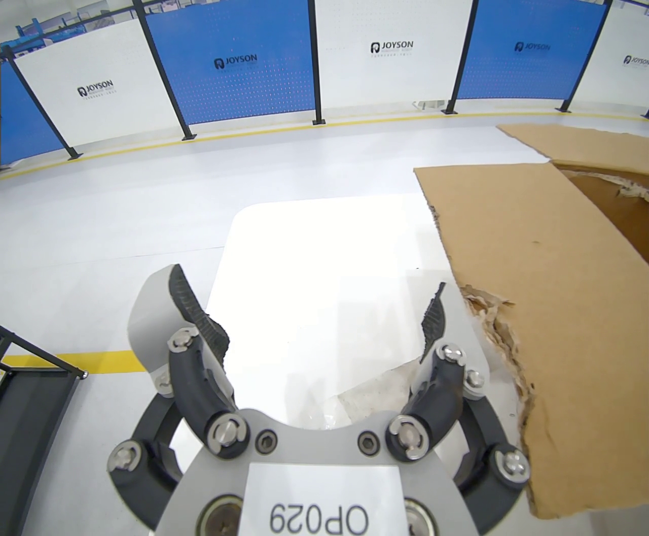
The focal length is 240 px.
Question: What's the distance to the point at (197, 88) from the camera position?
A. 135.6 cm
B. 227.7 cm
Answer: B. 227.7 cm

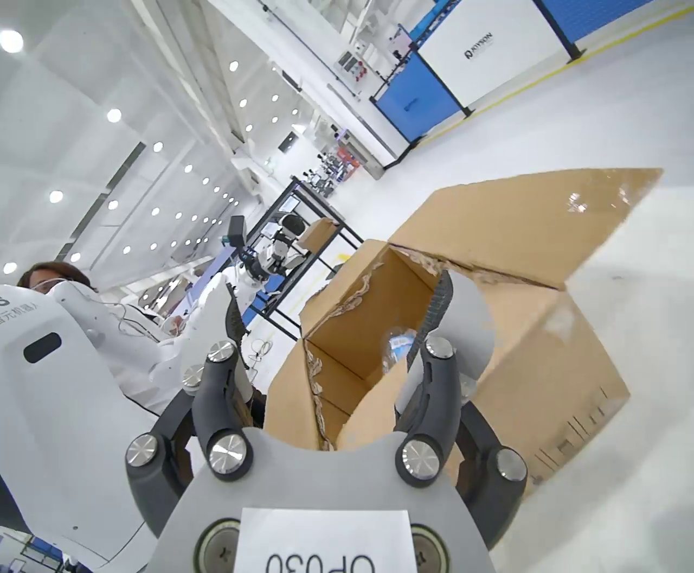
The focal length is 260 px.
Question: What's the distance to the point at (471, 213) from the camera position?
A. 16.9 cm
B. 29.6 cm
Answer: B. 29.6 cm

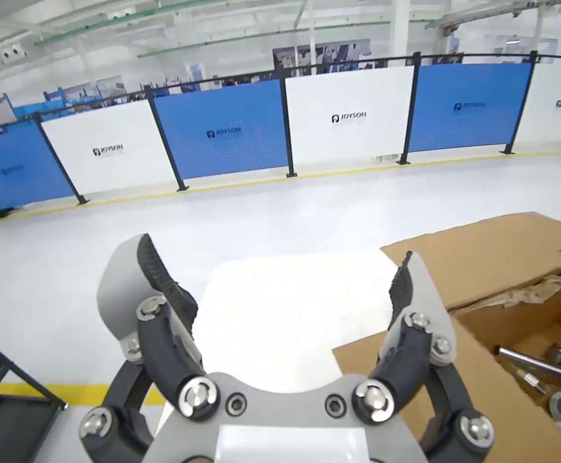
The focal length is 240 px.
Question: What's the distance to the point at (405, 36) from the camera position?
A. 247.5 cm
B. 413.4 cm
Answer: A. 247.5 cm

